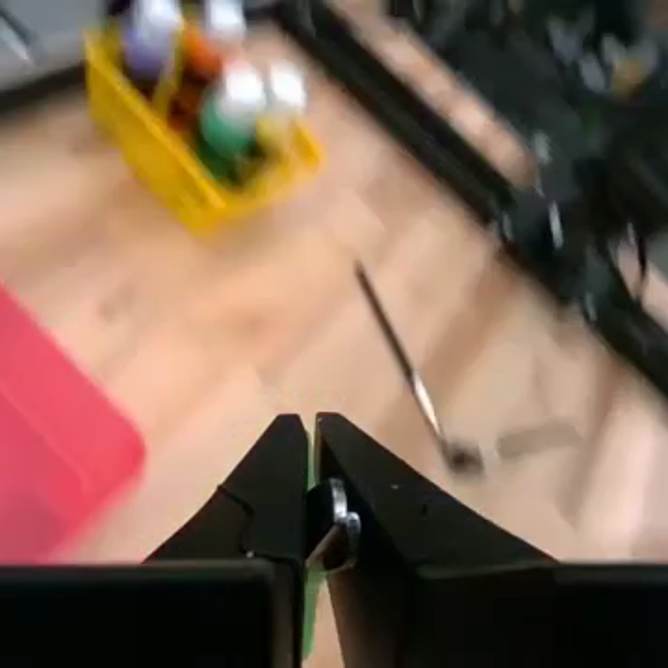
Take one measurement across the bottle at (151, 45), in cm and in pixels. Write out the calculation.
Physical size ~ 3.4 cm
Opposite edges: (122, 36), (173, 52)
Apparent size = sqrt((173 - 122)**2 + (52 - 36)**2) = 53 px
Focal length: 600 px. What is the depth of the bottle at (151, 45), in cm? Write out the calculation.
Distance = focal length * physical size / apparent size = 600 * 3.4 / 53 = 38.5 cm
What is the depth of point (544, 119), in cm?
232.0
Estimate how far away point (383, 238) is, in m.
0.516
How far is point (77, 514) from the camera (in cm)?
30.3
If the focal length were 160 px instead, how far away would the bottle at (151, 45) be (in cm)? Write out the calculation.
Distance = focal length * physical size / apparent size = 160 * 3.4 / 53 = 10.3 cm
